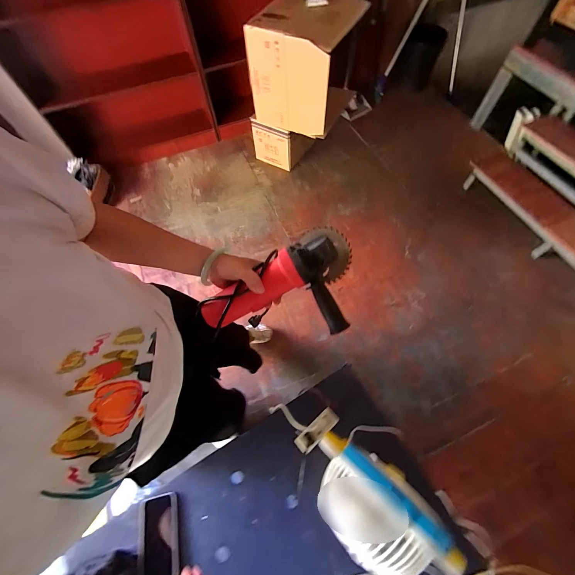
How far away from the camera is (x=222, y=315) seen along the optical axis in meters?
0.46

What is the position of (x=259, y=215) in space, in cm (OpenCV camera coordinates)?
(-17.7, -45.9, 174.3)

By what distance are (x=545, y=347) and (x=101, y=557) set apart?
74.01 inches

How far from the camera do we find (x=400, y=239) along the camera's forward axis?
1691mm

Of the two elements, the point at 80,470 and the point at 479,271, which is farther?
the point at 479,271

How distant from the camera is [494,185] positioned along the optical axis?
5.484 feet

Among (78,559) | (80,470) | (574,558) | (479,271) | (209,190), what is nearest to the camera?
(80,470)

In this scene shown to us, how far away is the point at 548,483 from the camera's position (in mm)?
1165

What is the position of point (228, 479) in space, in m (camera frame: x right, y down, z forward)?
(-0.140, 0.455, 0.643)

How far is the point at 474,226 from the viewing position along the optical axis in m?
1.72

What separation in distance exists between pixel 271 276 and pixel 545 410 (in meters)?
1.62

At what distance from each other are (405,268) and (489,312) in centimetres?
49.1

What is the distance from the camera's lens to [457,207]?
5.964 feet

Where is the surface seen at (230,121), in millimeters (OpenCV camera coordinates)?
(-441, -1294, 2123)

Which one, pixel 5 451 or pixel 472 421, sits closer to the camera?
pixel 5 451

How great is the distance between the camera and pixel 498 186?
169.8 centimetres

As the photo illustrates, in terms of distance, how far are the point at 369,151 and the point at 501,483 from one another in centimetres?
202.2

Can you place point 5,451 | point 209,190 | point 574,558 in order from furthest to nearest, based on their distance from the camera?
point 209,190 → point 574,558 → point 5,451

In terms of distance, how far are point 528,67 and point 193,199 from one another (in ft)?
7.32

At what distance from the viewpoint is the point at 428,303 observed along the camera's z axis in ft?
4.91

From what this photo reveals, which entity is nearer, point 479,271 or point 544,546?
point 544,546

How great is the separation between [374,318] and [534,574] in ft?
3.19

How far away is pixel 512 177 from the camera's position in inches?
68.11
